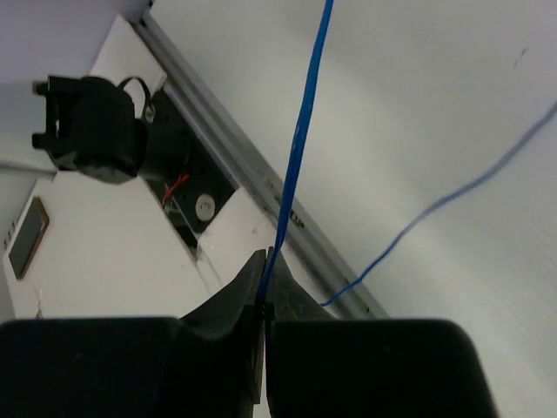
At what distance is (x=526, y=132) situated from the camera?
0.703 ft

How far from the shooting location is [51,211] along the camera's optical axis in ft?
2.144

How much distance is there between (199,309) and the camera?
0.275 ft

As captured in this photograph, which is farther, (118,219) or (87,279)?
(87,279)

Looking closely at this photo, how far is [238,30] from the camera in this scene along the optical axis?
1.240ft

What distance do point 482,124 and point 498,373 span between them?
16.2cm

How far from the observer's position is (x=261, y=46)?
0.355 meters

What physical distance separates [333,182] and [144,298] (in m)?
0.310

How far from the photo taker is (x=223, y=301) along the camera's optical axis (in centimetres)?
8.8

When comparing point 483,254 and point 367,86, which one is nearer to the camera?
point 483,254

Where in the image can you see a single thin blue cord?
[305,131]

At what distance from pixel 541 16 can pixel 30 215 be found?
828mm

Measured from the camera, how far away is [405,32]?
0.869ft

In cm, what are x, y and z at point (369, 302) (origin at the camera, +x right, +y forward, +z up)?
(7.0, 27.0, -7.2)

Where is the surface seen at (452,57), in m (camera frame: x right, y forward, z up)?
(0.123, 0.243, 0.110)

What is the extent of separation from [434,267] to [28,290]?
79.7 cm

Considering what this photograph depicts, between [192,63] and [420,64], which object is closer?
[420,64]

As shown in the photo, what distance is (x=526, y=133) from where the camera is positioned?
0.704 ft
